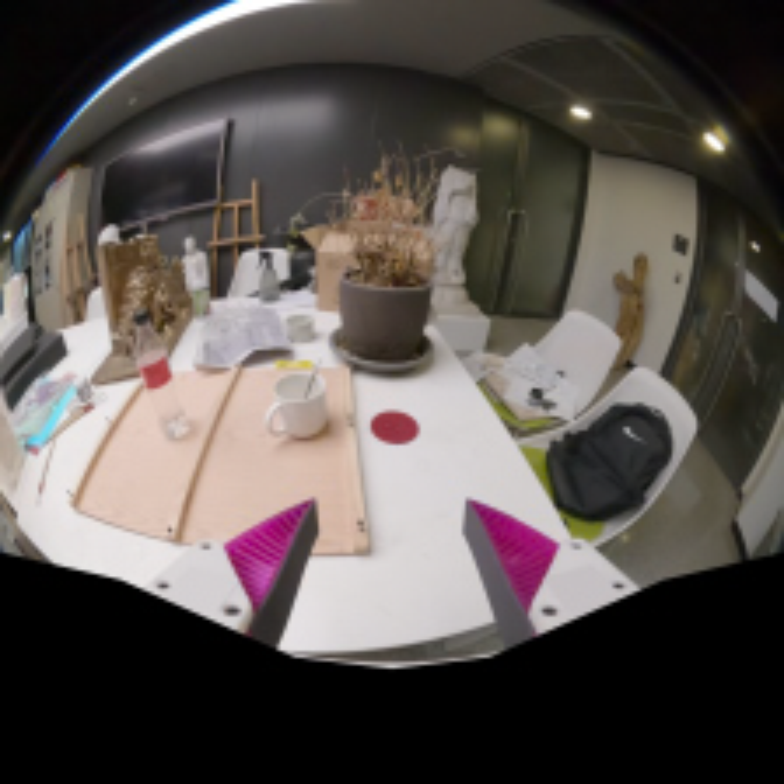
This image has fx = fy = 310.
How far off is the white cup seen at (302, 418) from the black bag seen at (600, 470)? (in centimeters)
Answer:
About 83.2 centimeters.
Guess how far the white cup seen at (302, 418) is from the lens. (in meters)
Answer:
About 0.477 meters.
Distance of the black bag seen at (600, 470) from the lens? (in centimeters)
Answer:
About 73.8 centimeters.
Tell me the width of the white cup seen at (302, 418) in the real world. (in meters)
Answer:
About 0.079 meters.
